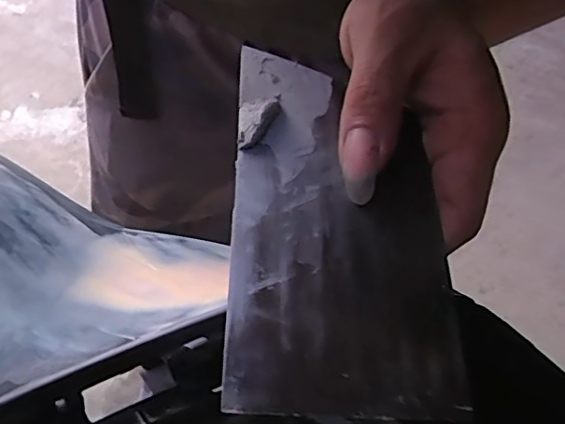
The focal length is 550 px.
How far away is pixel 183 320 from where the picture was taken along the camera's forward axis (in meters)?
0.205

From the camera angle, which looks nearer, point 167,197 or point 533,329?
point 167,197

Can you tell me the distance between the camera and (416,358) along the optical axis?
16.9 centimetres

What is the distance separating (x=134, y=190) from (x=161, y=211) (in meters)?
0.035

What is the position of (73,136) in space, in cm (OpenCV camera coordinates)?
(-63.4, -22.7, 167.8)

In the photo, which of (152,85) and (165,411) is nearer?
(165,411)

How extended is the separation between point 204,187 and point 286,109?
322mm

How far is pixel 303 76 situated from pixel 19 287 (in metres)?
0.133

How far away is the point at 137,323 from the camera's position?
198 mm

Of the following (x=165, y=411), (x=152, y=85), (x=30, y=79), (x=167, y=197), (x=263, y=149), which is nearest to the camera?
(x=165, y=411)

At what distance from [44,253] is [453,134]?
16.1 cm

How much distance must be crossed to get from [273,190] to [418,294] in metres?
0.061

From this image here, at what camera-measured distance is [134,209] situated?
531 mm

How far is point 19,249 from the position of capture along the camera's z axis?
20.4 cm

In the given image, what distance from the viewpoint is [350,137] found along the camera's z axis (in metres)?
0.200

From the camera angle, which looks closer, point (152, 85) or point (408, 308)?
point (408, 308)

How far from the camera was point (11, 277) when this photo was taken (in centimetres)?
19.1

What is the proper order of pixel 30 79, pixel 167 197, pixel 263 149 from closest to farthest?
pixel 263 149 < pixel 167 197 < pixel 30 79

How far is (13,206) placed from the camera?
0.727 ft

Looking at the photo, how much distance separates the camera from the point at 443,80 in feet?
0.671

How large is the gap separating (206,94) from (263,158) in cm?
28.9

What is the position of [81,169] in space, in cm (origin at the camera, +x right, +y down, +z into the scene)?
(-56.8, -12.0, 156.5)

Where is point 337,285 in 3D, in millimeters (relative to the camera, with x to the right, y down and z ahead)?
(18, 24, 178)
